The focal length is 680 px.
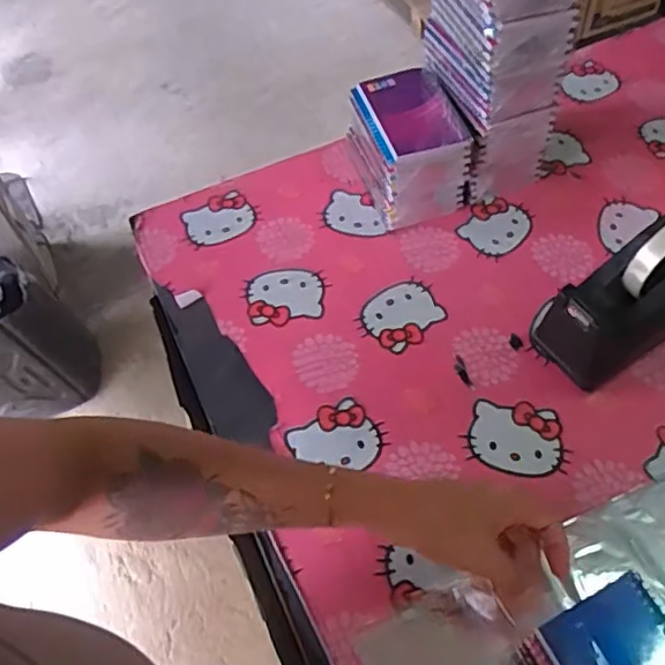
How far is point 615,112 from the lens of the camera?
33.70 inches

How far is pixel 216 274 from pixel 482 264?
0.29m

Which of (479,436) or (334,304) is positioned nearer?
(479,436)

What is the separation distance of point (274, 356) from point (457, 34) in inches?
14.48

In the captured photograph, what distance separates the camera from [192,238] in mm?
789

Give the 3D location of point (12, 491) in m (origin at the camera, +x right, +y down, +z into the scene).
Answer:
(-0.188, 0.093, 0.424)

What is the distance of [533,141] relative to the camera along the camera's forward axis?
0.73 meters

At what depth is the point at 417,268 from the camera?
73.4 centimetres

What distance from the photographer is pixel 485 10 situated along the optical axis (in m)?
0.58

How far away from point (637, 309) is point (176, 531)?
0.42 meters

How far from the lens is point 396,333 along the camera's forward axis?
0.69 metres

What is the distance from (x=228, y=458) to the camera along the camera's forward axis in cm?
47.0

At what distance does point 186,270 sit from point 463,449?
357 millimetres

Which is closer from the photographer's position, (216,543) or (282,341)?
(282,341)

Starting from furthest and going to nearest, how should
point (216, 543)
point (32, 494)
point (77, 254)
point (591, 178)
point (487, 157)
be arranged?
1. point (77, 254)
2. point (216, 543)
3. point (591, 178)
4. point (487, 157)
5. point (32, 494)

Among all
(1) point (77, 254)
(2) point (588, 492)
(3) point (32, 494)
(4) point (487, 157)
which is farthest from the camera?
(1) point (77, 254)

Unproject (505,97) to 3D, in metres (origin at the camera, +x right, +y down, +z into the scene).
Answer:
(0.171, -0.233, 0.658)

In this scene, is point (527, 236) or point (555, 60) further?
point (527, 236)

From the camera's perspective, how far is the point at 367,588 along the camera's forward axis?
555 millimetres

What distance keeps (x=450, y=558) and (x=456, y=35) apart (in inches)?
19.31

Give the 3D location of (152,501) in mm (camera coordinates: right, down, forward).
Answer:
(-115, 109, 455)

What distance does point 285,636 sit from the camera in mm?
552

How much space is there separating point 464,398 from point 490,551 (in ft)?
0.64
